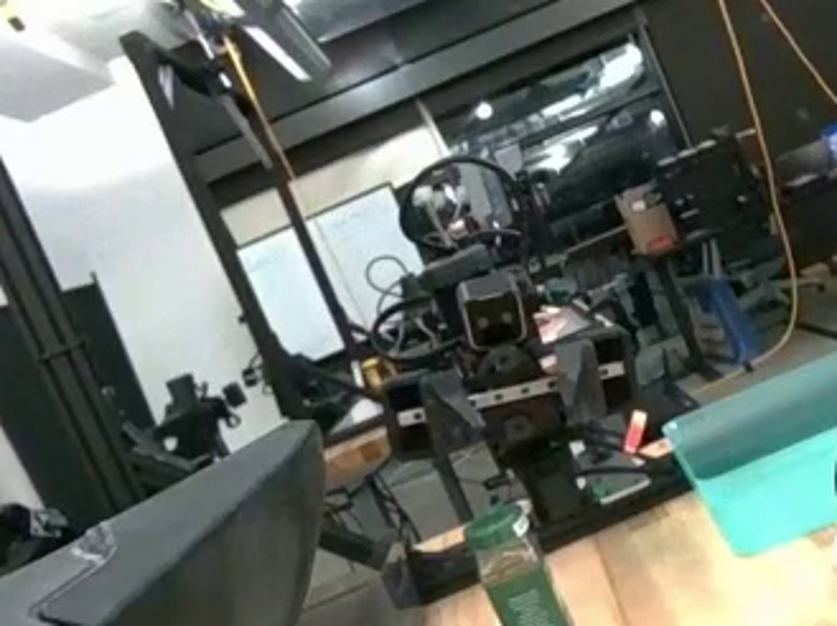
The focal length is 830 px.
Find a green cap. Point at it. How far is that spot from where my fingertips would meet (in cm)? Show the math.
Where the fingertips would meet: at (605, 464), depth ≈ 10.9 cm
Green cap: at (502, 522), depth ≈ 55.7 cm
Ahead = object depth - fingertip depth = 55.7 - 10.9 = 44.8 cm
Right of the fingertips ≈ -2.6 cm
Down from the fingertips ≈ 11.6 cm
Distance = sqrt(ahead^2 + right^2 + down^2) = sqrt(44.8^2 + (-2.6)^2 + 11.6^2) = 46.4 cm
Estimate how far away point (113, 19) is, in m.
3.62
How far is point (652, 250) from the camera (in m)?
4.20
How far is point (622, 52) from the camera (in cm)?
470.4
